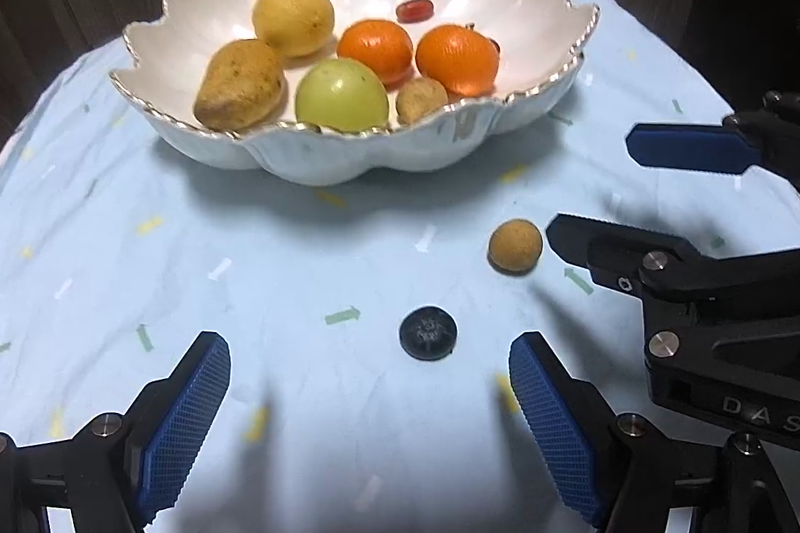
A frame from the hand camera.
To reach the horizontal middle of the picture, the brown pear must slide right.
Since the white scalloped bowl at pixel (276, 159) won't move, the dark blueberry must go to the left in the image to meet it.
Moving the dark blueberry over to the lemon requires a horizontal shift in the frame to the left.
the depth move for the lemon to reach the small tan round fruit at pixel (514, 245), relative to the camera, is closer
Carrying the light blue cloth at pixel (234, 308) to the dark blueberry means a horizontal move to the right in the frame.
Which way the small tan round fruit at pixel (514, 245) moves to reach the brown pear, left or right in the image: left.
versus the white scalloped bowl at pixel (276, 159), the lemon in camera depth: farther
